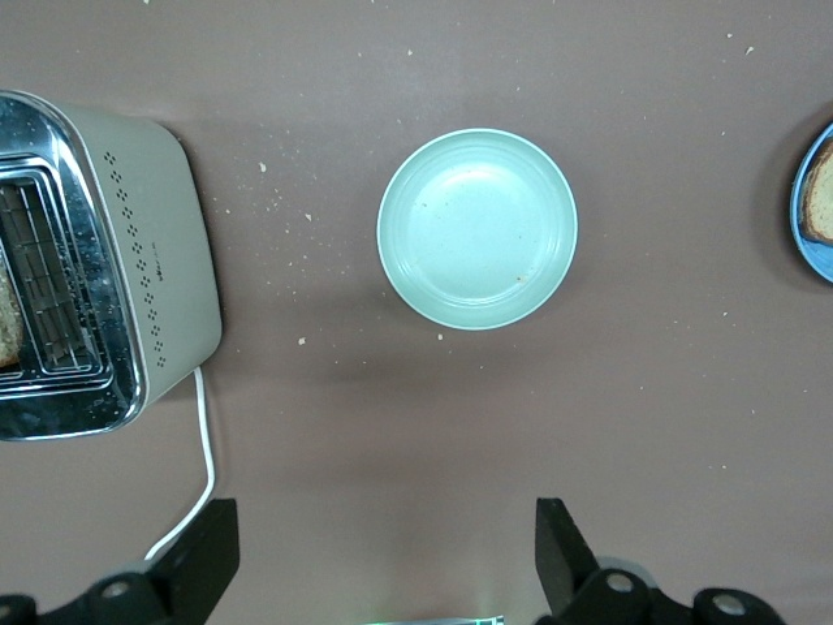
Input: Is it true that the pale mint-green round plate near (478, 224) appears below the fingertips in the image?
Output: Nope
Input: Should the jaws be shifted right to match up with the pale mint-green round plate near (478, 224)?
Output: Yep
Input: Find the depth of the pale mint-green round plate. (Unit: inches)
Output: 20.3 in
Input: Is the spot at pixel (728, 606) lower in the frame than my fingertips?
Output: Yep
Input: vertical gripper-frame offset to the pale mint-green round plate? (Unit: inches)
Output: 5.0 in up
